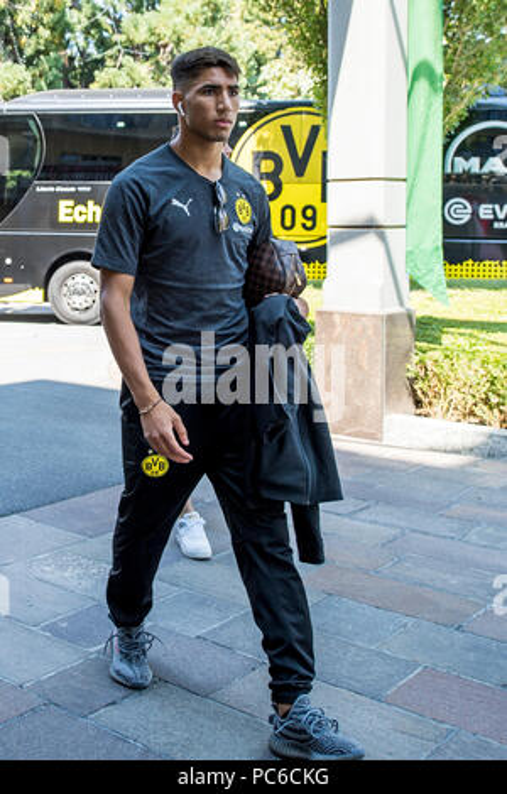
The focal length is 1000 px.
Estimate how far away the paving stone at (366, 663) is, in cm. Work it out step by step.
Edges: (316, 637), (416, 670)
Actual size ≈ 35.1 cm
Apparent size = √((416 − 316)² + (670 − 637)²) = 105 px
Distance from the camera = focal length × actual size ÷ apparent size = 1000 × 35.1 ÷ 105 = 334.3 cm
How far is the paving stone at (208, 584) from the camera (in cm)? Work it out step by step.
Edges: (157, 575), (246, 593)
Actual size ≈ 37.8 cm
Apparent size = √((246 − 157)² + (593 − 575)²) = 91 px
Distance from the camera = focal length × actual size ÷ apparent size = 1000 × 37.8 ÷ 91 = 415.4 cm
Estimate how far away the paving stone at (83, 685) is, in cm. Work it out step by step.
Edges: (31, 687), (135, 692)
Actual size ≈ 33.0 cm
Apparent size = √((135 − 31)² + (692 − 687)²) = 104 px
Distance from the camera = focal length × actual size ÷ apparent size = 1000 × 33.0 ÷ 104 = 317.3 cm
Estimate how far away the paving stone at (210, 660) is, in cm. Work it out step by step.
Edges: (153, 629), (255, 670)
Actual size ≈ 36.7 cm
Apparent size = √((255 − 153)² + (670 − 629)²) = 110 px
Distance from the camera = focal length × actual size ÷ apparent size = 1000 × 36.7 ÷ 110 = 333.6 cm
